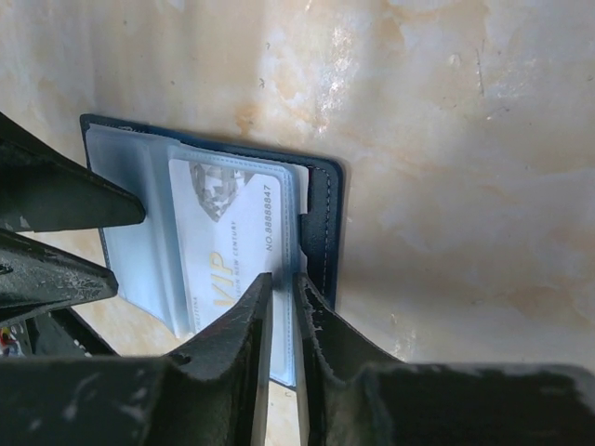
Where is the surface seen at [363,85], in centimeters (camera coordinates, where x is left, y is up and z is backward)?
(-1.9, 4.0, -11.6)

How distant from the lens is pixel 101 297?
6.05 inches

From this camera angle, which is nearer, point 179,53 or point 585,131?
point 585,131

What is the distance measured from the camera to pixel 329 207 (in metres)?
0.133

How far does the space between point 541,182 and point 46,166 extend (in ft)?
0.589

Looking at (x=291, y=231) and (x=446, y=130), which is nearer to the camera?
(x=446, y=130)

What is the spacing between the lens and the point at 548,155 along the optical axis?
0.309 ft

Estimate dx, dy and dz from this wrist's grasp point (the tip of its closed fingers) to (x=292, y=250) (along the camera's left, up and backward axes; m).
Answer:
(-0.004, 0.012, 0.007)

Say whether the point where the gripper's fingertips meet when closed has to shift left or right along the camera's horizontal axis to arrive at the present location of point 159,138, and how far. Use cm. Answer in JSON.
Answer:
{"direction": "left", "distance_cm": 5.3}

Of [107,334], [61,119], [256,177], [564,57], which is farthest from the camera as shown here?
[107,334]

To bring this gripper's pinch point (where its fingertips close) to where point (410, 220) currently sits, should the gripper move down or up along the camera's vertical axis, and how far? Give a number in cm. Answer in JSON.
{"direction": "up", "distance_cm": 2.2}

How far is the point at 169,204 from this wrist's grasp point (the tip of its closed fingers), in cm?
6.5

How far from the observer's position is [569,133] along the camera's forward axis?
0.090 meters

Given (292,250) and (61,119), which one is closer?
(292,250)

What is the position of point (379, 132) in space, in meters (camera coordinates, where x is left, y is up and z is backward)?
(-0.024, 0.026, -0.117)

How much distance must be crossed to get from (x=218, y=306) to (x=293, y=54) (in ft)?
0.356

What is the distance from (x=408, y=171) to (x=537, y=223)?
35 millimetres

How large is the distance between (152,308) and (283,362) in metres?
0.084

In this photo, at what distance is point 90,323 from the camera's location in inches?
12.10

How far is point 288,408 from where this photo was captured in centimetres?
18.7

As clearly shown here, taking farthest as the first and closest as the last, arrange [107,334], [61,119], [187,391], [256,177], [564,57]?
[107,334]
[61,119]
[256,177]
[564,57]
[187,391]

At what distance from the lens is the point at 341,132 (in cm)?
12.5

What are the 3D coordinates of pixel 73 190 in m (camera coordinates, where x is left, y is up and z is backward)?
(0.099, 0.014, -0.176)

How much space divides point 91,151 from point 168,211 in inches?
2.47

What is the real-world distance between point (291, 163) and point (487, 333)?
80mm

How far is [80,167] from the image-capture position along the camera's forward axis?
0.173 metres

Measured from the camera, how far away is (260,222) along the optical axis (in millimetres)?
145
